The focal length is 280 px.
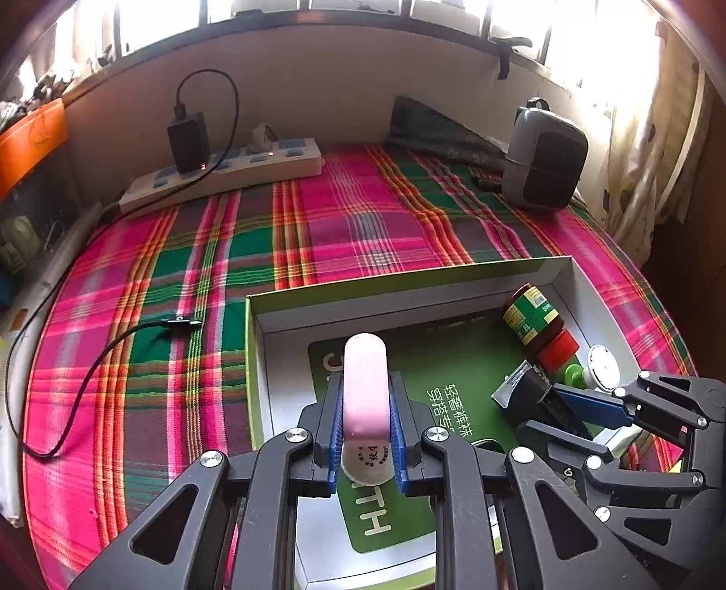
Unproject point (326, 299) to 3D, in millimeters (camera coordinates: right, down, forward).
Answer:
(-19, -5, 150)

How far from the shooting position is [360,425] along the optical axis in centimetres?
9.8

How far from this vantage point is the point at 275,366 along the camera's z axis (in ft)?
0.486

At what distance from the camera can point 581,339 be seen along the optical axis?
0.174 meters

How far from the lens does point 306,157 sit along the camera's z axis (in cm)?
27.3

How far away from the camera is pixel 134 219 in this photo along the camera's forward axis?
0.778 ft

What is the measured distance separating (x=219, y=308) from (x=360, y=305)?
9.5cm

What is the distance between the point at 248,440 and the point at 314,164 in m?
0.277

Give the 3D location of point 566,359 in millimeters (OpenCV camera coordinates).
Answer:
(124, 31, 136)

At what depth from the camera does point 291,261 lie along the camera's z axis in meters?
0.201

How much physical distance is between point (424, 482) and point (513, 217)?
1.007ft

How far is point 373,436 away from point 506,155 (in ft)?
1.079

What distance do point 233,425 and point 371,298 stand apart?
4.10 inches

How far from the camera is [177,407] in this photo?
0.128 m

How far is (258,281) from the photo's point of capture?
18.7cm

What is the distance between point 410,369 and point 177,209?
0.947 ft

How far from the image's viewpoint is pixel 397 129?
1.175ft

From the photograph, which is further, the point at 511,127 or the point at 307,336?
the point at 511,127

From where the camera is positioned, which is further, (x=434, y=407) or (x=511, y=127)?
(x=511, y=127)

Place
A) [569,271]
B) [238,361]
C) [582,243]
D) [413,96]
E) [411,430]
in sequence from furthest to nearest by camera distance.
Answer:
[413,96] → [582,243] → [569,271] → [238,361] → [411,430]

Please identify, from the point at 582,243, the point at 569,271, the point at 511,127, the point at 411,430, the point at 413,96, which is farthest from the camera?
the point at 511,127

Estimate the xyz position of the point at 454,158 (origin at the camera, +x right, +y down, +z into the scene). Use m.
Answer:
(0.137, -0.222, 0.357)

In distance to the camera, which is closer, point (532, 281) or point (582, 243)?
point (532, 281)
